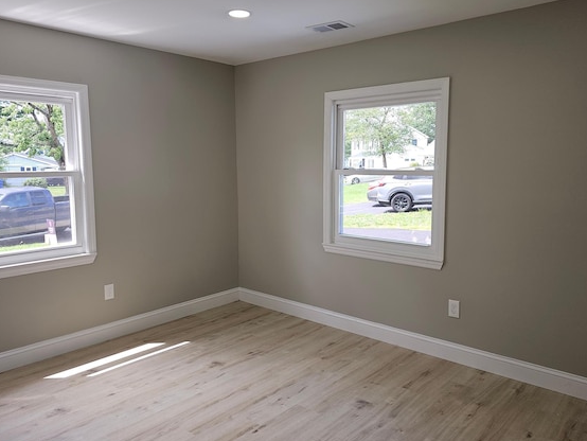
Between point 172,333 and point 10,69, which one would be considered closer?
point 10,69

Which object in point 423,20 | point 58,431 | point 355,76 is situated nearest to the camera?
point 58,431

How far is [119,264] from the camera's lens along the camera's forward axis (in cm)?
398

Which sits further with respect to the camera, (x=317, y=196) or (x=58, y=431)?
(x=317, y=196)

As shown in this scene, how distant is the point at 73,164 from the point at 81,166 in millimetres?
68

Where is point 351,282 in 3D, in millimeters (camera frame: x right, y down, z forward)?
(501, 536, 4085)

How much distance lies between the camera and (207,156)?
4570mm

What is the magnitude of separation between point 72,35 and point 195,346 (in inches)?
101

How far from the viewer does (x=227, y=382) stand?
10.5 ft

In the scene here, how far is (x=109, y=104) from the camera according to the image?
3.79 metres

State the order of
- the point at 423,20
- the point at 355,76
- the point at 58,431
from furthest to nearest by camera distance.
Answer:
the point at 355,76 > the point at 423,20 > the point at 58,431

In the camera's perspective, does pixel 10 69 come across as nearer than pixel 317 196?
Yes

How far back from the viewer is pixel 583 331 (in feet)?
9.55

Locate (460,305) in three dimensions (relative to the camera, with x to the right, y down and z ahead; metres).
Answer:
(1.21, 0.62, 3.43)

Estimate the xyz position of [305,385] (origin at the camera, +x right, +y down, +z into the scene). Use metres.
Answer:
(0.08, 1.10, 3.17)

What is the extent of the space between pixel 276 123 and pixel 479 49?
1944mm

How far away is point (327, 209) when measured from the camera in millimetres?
4161

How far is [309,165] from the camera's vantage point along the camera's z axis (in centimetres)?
426

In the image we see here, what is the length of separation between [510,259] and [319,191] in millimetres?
1701

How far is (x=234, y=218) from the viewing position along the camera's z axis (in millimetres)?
4928

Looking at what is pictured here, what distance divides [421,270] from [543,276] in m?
0.86

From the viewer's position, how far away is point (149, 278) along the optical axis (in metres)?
4.21

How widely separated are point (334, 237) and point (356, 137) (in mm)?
899
